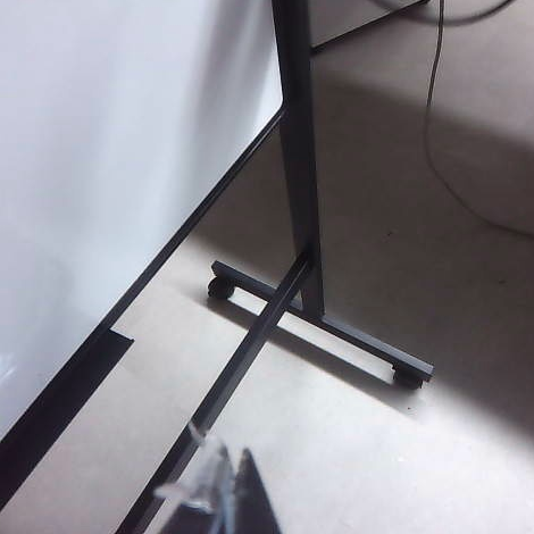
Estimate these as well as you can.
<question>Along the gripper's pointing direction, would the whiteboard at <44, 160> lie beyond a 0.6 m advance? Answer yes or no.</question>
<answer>No.</answer>
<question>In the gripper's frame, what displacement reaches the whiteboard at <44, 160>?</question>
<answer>Left: 14.3 cm; down: 2.4 cm; forward: 25.4 cm.</answer>
